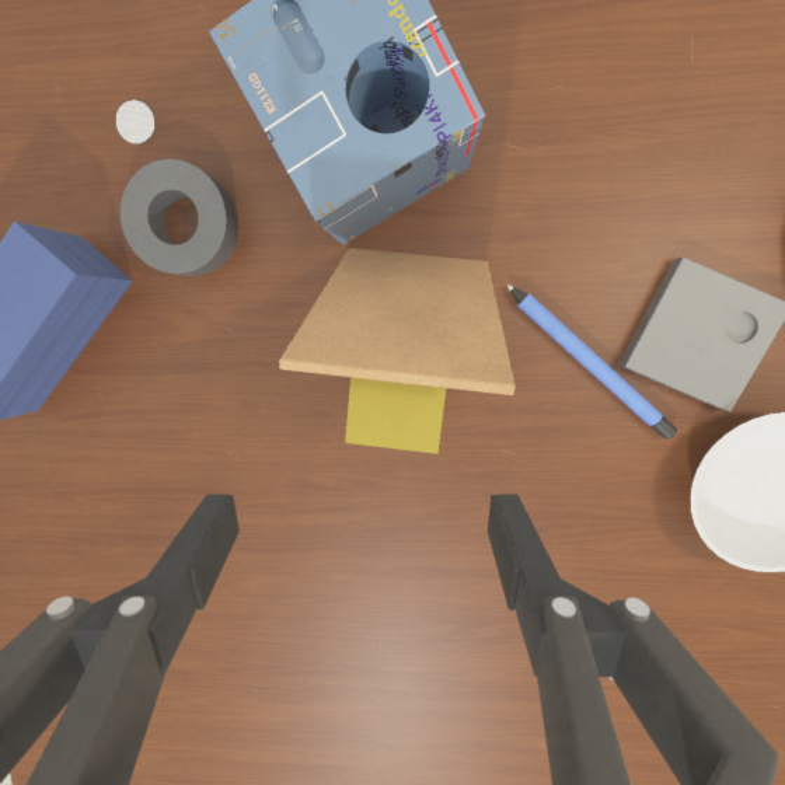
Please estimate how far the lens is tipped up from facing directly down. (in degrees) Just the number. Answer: 11
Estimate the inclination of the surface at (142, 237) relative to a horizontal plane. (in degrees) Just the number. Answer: 0
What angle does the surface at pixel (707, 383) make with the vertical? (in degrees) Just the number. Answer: 90
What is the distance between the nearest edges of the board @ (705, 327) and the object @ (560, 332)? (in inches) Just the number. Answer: 0.2
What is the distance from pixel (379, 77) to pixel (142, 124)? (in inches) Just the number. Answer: 6.3
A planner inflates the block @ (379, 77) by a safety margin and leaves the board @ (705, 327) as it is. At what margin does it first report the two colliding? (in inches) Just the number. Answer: 5.4
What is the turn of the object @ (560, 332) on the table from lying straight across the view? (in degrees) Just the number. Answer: 41
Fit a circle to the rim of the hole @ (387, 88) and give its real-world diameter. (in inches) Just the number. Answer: 1.5
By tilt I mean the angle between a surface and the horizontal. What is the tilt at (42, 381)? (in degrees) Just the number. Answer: 90
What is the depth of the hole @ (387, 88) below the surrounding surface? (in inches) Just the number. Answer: 2.4
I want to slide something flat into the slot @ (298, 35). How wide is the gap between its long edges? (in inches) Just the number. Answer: 0.5
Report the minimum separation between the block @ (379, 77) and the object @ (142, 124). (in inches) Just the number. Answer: 2.8
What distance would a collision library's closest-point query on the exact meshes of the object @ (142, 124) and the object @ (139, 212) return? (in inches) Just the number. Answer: 0.8
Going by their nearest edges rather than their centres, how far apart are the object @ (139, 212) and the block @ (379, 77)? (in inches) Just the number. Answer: 1.9
